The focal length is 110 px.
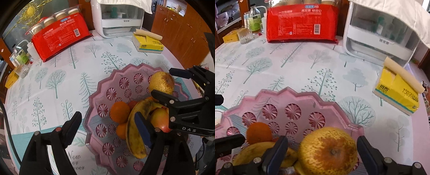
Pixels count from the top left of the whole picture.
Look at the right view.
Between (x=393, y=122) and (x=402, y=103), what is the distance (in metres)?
0.057

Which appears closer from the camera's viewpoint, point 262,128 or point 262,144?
point 262,144

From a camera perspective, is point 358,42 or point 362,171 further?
point 358,42

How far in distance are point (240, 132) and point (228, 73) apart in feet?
0.933

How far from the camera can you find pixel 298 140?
178 millimetres

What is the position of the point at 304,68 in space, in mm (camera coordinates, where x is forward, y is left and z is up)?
(324, 51, 54)

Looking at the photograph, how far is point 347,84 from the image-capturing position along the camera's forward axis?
29.7 cm

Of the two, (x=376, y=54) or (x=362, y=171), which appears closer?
(x=362, y=171)

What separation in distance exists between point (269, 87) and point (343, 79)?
0.198 metres

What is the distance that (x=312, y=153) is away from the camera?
9.6 centimetres

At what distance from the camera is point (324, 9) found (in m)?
0.360

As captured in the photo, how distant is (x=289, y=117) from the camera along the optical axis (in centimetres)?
18.3

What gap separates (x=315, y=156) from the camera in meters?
0.095

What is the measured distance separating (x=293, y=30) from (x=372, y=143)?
0.446 m

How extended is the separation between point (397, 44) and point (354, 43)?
144 millimetres

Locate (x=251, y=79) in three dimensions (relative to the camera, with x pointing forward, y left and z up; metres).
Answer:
(0.287, 0.207, 0.031)

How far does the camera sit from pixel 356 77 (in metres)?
0.319

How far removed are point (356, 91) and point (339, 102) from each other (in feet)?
0.202

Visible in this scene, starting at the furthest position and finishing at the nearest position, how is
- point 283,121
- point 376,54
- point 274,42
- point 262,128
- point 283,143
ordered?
point 274,42, point 376,54, point 283,121, point 262,128, point 283,143

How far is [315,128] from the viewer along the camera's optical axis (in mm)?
176

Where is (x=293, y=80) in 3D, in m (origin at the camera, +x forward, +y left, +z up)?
(0.291, 0.077, 0.019)

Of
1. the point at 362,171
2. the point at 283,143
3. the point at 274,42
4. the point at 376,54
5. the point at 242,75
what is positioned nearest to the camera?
the point at 283,143

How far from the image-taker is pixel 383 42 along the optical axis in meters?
0.297
